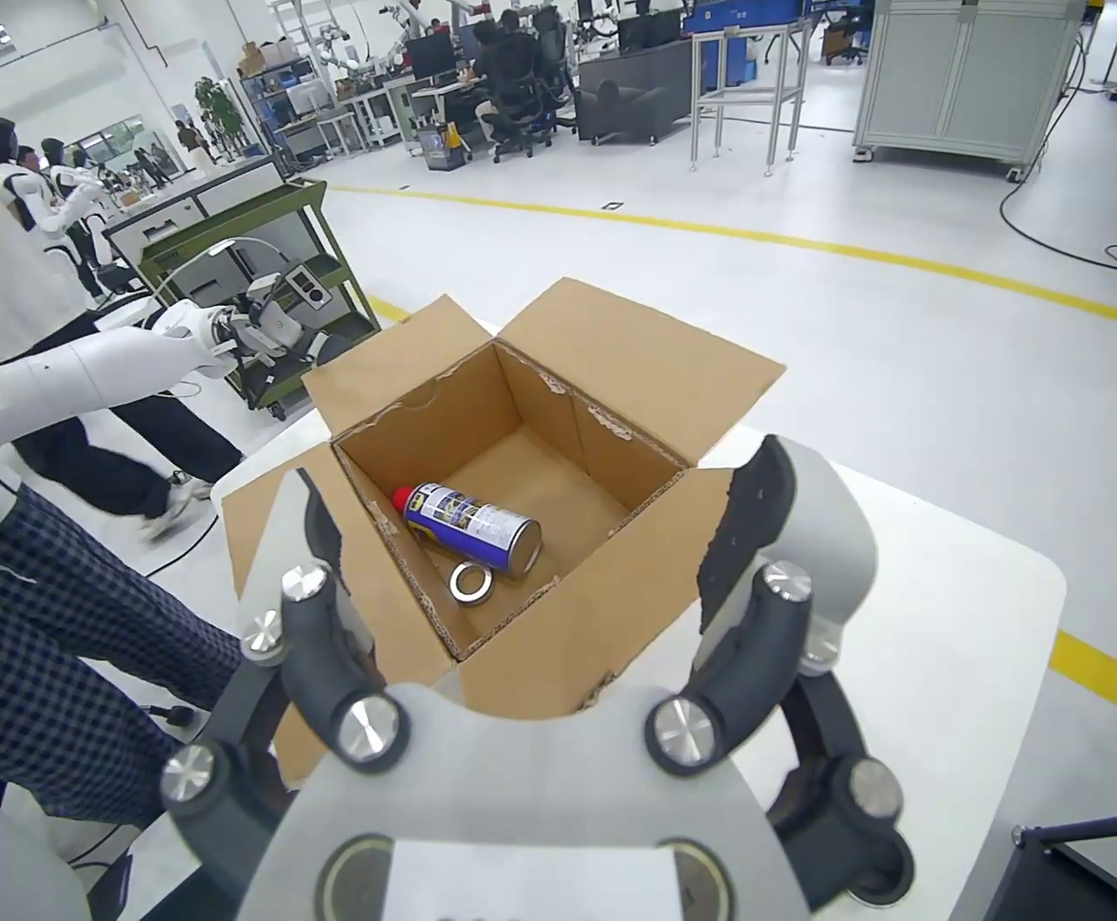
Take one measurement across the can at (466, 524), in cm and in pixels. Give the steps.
True span ≈ 6.3 cm
Endpoints: (456, 552), (476, 499)
Span in the image = √((476 - 456)² + (552 - 499)²) = 57 px
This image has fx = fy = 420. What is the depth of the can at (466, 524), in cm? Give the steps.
Distance from the camera = focal length · true span / span in the image = 420 · 6.3 / 57 = 46.4 cm
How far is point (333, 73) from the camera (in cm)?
453.6
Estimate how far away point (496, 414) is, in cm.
58.5
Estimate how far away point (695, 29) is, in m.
2.45
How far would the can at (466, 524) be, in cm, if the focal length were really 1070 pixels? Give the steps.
Distance from the camera = focal length · true span / span in the image = 1070 · 6.3 / 57 = 118.3 cm
